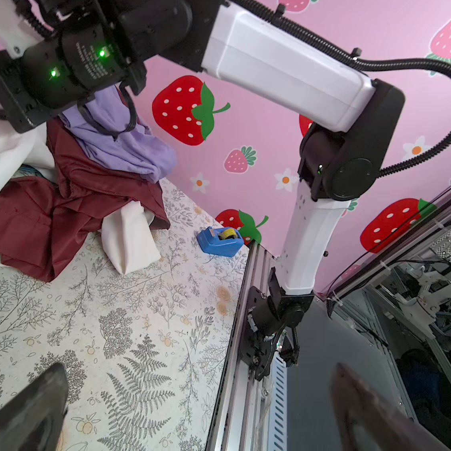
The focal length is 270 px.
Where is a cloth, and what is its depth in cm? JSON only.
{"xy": [37, 220], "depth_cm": 39.3}
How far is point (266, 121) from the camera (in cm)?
67.2
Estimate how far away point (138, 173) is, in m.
0.497
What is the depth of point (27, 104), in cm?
24.2
